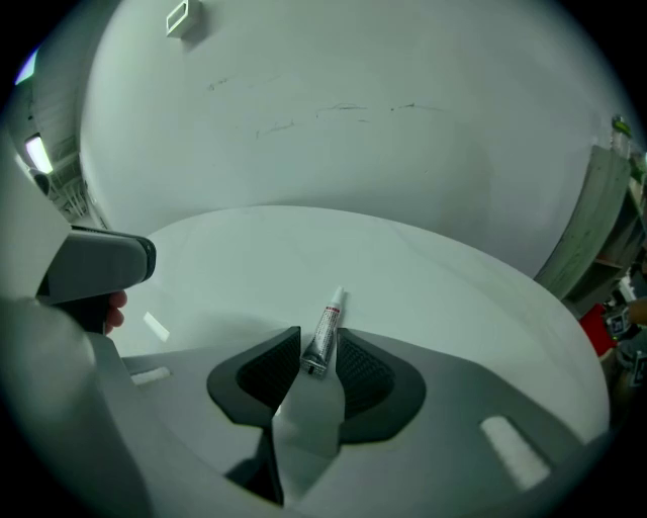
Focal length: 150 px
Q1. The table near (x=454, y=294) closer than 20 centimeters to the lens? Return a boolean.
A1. true

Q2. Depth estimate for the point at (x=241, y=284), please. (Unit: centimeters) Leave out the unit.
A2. 16.4

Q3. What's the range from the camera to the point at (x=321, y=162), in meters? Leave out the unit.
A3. 0.265

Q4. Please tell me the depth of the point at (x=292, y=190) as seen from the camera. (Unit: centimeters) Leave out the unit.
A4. 31.8

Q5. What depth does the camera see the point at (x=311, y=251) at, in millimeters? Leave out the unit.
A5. 196

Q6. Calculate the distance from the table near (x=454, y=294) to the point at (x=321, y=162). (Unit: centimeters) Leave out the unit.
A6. 29.3

